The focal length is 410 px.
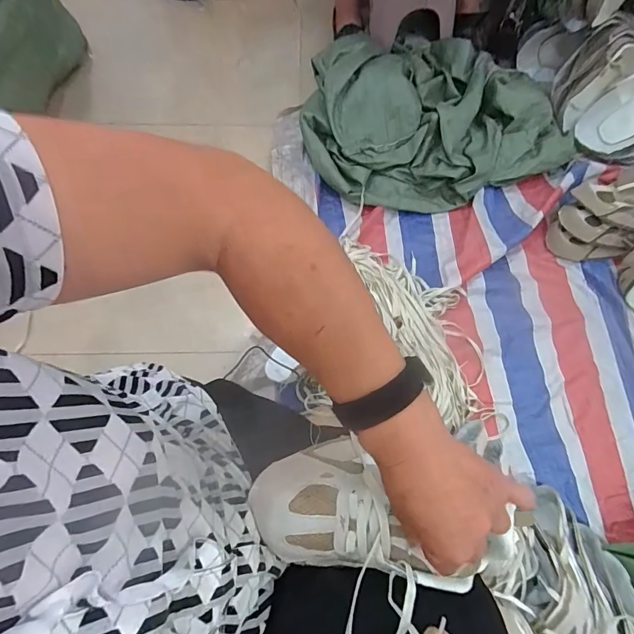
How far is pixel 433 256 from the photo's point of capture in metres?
0.933

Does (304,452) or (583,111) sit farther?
(583,111)

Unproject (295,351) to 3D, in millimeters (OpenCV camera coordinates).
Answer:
(-13, 22, 263)

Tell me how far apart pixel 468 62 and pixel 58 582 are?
1.278 meters

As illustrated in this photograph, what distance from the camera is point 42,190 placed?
0.177 meters

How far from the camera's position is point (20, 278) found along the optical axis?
7.27 inches

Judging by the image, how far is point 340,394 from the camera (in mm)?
264

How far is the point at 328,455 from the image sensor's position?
39.3 cm

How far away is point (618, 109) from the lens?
100.5cm

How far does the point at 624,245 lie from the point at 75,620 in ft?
3.544

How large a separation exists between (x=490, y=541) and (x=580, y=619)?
0.320 metres

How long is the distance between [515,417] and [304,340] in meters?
0.689

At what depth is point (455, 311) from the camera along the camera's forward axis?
2.836 feet

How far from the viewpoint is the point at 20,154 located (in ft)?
0.571

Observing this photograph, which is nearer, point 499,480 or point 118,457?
point 118,457

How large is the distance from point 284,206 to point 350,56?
0.938 m

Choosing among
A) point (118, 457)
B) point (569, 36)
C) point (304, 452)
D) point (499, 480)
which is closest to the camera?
point (118, 457)

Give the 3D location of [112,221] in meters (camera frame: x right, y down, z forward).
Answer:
(-0.093, -0.043, 0.200)

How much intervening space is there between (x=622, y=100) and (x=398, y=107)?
0.577 meters

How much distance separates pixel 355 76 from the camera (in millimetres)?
970

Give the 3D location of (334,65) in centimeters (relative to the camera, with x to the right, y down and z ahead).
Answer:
(4.6, -58.7, 99.3)

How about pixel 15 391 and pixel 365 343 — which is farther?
pixel 365 343

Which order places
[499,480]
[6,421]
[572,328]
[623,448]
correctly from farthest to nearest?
[572,328] → [623,448] → [499,480] → [6,421]
